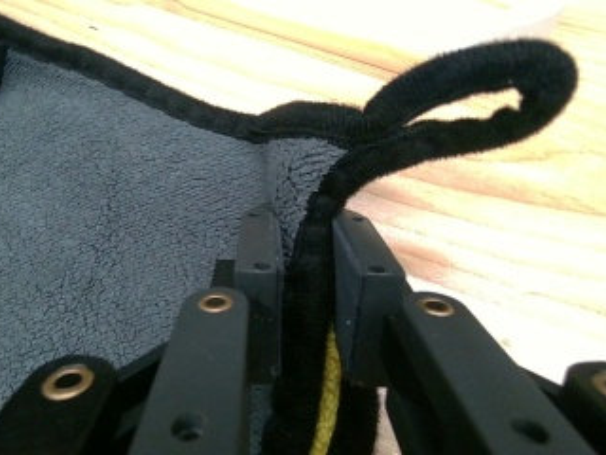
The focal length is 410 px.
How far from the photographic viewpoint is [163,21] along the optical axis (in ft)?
0.58

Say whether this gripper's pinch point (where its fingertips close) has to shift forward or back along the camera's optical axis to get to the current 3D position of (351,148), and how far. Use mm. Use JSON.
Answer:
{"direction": "back", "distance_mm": 20}

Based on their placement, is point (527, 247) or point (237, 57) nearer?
point (527, 247)

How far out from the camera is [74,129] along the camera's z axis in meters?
0.12

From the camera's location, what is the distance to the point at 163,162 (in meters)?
0.12

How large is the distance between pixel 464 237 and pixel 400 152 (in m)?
0.05

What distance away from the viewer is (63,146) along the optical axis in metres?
0.12

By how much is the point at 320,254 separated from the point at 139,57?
12.7cm

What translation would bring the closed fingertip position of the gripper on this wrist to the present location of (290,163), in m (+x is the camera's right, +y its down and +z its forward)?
(-0.002, -0.022, -0.013)

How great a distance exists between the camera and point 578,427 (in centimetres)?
5.6

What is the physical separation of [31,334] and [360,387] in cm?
7.1

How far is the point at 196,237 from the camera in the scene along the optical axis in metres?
0.10

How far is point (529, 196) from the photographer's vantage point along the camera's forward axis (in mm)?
128

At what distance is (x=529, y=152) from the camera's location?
0.14 m

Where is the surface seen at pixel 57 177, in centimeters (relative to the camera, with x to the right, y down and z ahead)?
(-6.9, -1.4, 11.1)

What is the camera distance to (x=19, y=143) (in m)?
0.12

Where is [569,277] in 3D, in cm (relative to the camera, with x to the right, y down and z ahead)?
(7.0, 1.3, 11.4)

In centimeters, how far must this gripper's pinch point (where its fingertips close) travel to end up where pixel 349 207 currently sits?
2.3

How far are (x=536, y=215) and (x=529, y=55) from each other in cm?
6.5

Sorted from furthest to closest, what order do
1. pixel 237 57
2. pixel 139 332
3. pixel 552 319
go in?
pixel 237 57 → pixel 552 319 → pixel 139 332

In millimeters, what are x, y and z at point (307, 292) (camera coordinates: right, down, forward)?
(1, 14, 87)

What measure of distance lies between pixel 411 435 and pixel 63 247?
0.09 metres

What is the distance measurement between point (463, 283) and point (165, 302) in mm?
77

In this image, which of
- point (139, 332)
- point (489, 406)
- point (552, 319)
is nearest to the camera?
point (489, 406)

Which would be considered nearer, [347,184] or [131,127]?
[347,184]

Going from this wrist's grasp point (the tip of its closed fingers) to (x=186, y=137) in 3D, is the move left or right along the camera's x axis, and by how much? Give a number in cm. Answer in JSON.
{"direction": "left", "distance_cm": 3.5}
